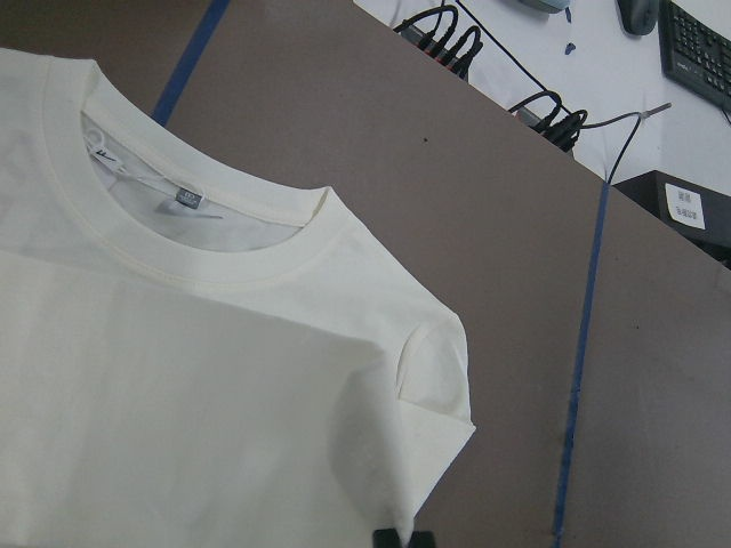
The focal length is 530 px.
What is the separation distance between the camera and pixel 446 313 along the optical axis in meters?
0.406

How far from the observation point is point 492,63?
64.0 cm

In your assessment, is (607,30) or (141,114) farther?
(607,30)

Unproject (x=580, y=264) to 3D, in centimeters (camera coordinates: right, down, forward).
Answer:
(20.5, -1.2, 50.7)

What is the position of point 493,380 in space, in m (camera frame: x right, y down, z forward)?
(0.103, 0.083, 0.427)

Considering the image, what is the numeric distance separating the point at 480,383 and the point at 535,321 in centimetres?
8.4

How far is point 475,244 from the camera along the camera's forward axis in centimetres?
44.5

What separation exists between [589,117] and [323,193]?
19.80 inches

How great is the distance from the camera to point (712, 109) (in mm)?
906

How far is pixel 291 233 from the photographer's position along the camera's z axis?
0.363m

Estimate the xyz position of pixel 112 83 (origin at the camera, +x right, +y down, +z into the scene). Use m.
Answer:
(-0.154, -0.118, 0.323)

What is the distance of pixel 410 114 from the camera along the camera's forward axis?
43.6 cm

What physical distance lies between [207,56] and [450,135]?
20.6cm

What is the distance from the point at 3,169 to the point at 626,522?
54.3cm

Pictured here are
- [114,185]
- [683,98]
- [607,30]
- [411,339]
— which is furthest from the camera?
[683,98]

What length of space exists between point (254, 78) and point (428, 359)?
23.7 centimetres

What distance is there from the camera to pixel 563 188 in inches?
20.29

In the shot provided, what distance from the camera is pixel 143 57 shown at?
13.19 inches

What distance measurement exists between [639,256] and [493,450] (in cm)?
28.2

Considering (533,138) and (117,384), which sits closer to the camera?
(117,384)

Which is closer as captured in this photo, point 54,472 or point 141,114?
point 54,472

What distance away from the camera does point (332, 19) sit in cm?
41.5

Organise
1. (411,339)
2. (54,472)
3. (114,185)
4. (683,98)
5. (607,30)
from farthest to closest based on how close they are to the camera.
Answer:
(683,98), (607,30), (411,339), (114,185), (54,472)
